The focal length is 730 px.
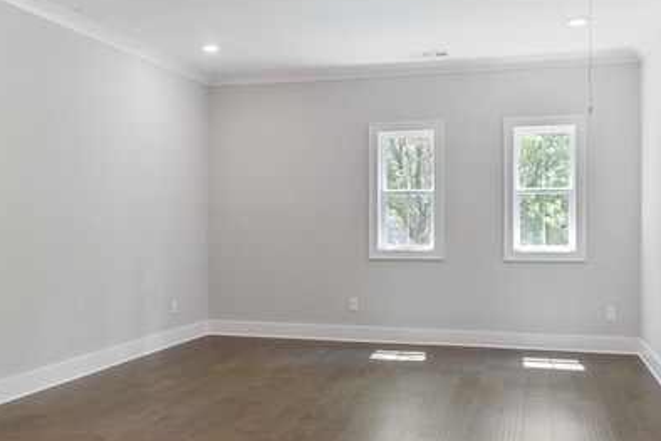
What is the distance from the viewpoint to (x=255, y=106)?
744cm

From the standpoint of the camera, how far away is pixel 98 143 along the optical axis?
5600mm

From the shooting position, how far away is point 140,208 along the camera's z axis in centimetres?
622

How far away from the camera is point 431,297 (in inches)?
273

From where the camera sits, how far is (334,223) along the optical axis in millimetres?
7213

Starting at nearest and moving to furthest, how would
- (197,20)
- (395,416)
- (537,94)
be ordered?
(395,416)
(197,20)
(537,94)

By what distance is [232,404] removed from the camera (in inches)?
180

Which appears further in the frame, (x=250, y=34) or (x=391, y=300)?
(x=391, y=300)

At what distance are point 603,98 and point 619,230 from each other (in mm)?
1189

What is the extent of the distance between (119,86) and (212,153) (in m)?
1.75

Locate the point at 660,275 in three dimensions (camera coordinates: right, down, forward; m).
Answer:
(2.43, 0.41, 5.41)

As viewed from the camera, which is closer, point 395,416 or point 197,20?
point 395,416

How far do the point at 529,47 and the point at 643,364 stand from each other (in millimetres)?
2790

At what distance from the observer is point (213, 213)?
24.6ft

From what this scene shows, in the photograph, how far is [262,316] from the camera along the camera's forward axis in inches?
290

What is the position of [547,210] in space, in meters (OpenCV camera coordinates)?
(1.98, -0.09, 6.67)

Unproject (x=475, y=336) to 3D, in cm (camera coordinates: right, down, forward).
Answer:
(135, 108, 679)

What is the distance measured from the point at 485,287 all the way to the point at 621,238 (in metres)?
1.26

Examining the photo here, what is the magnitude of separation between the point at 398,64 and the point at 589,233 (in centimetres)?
234

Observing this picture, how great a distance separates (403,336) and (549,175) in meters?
2.02

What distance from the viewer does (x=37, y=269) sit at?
489cm

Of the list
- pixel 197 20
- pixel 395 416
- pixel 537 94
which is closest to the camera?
pixel 395 416

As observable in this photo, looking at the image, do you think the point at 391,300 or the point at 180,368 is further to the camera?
the point at 391,300
